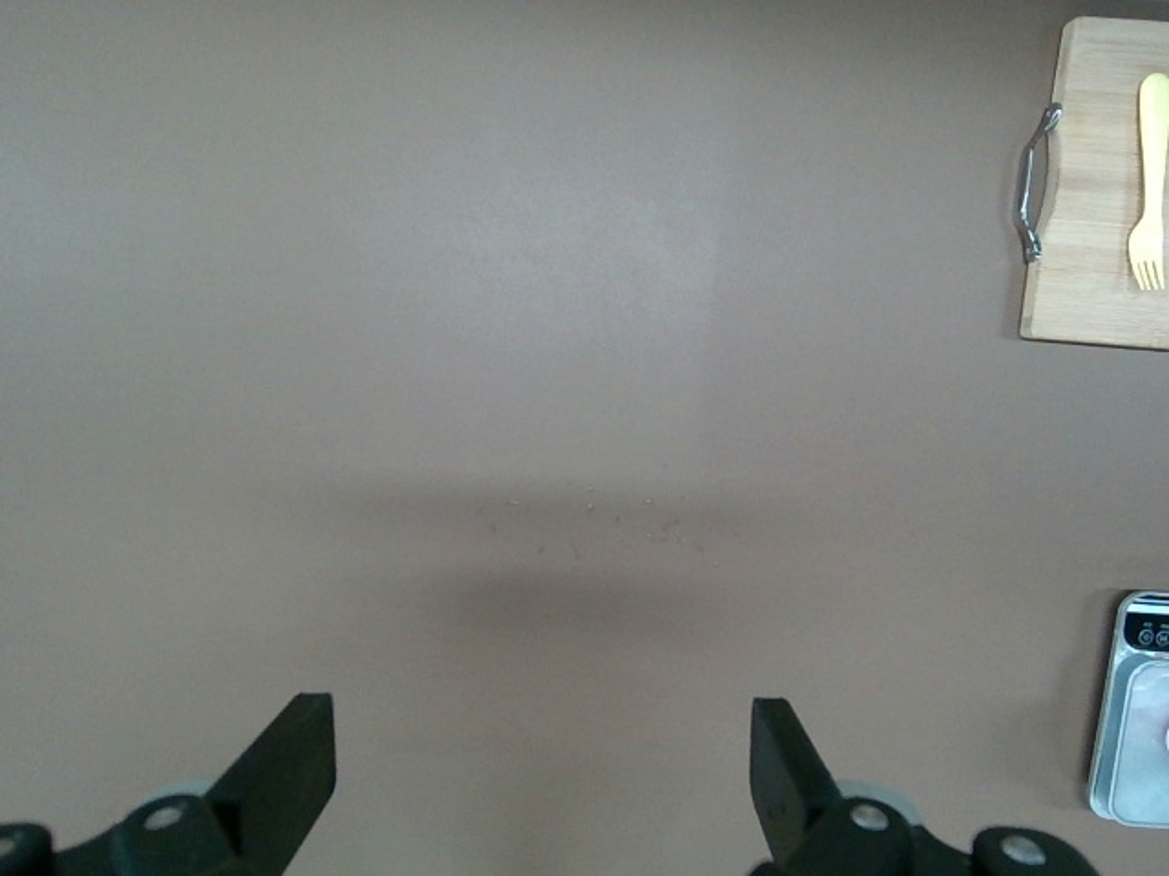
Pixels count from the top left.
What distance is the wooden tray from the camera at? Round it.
~56 cm

